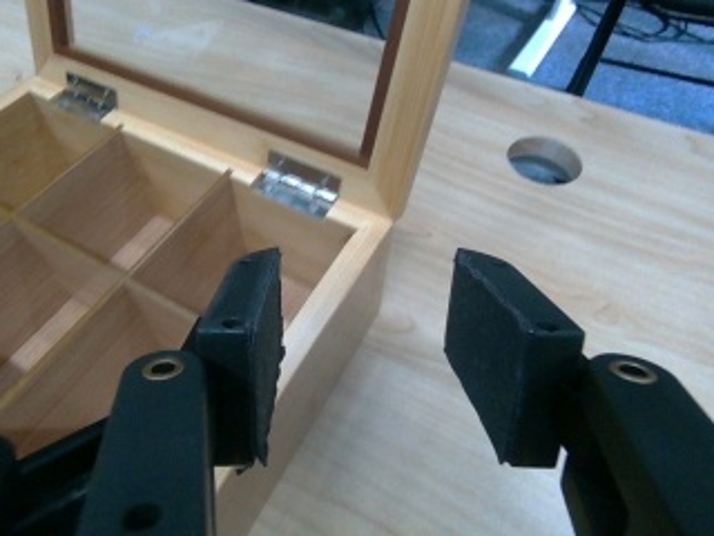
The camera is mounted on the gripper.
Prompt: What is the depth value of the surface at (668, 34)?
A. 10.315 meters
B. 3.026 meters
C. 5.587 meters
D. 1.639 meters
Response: D.

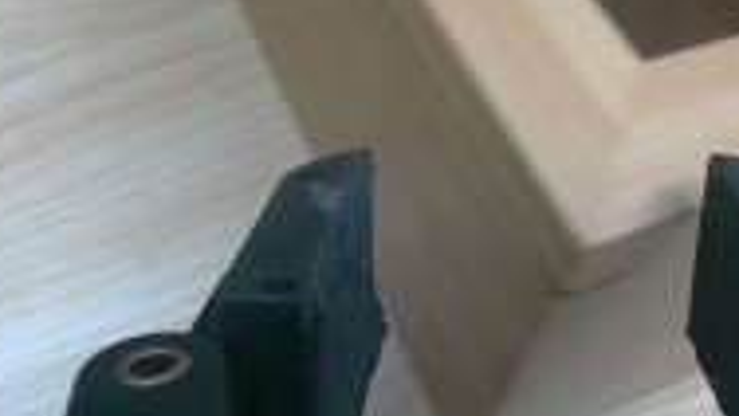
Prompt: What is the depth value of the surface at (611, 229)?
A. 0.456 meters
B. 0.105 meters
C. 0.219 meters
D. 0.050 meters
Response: B.

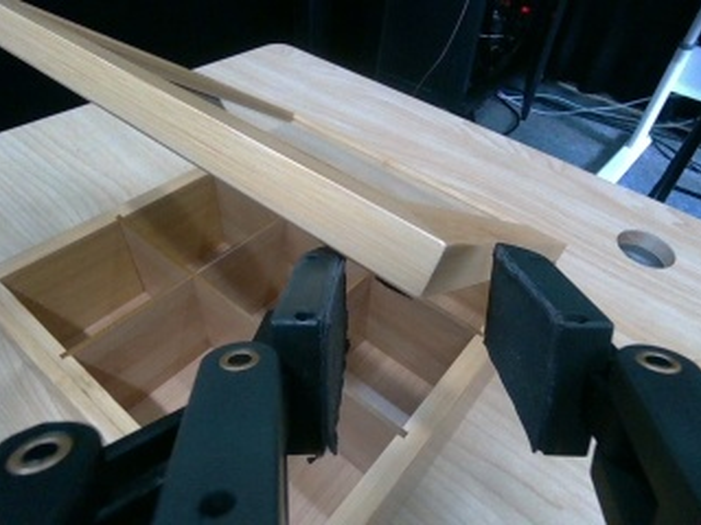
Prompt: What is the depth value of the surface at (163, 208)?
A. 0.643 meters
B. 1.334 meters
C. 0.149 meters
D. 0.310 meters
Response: D.

